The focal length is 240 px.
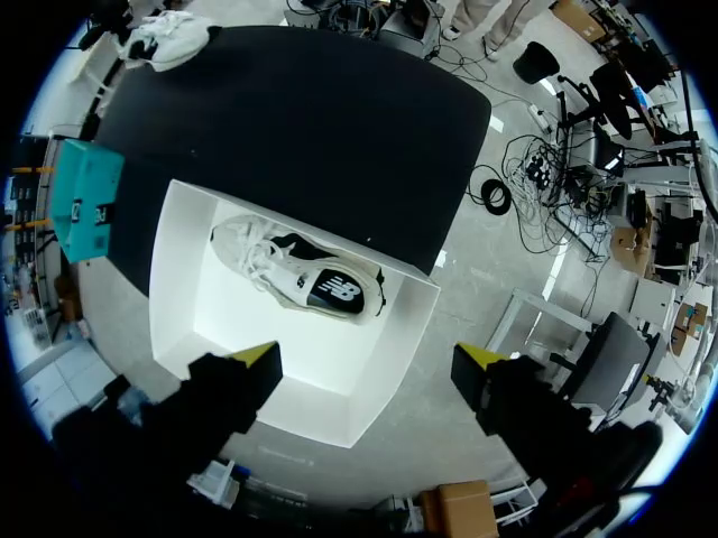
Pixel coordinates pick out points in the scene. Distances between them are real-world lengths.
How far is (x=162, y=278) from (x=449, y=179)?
50.3 centimetres

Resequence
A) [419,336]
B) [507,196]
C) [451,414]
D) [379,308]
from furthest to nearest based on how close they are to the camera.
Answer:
1. [451,414]
2. [507,196]
3. [379,308]
4. [419,336]

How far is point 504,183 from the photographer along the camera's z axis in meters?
1.126

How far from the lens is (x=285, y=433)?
1.393 meters

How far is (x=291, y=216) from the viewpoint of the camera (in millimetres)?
374

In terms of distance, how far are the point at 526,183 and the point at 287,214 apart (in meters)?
1.394

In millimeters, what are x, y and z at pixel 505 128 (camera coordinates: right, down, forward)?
(848, -815, 1059)

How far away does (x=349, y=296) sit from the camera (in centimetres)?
35.4

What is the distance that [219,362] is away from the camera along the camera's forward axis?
7.1 cm

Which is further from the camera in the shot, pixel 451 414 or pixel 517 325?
pixel 451 414

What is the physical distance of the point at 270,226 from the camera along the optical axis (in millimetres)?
319

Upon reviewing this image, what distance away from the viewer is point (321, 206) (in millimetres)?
376

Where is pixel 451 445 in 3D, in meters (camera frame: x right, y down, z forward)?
(0.753, 1.569, 1.485)

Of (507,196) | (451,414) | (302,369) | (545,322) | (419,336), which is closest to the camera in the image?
(419,336)

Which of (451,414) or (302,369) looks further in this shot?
(451,414)

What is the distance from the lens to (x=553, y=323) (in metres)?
1.240

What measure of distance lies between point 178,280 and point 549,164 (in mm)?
1833

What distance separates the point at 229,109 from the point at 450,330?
1392mm

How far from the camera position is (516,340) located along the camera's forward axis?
50.08 inches

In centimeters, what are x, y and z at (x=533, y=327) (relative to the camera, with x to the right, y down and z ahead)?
(114.3, 43.3, 125.4)

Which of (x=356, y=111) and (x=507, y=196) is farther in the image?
(x=507, y=196)

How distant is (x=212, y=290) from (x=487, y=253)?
128.1 cm

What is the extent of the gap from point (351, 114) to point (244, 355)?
39.8 centimetres
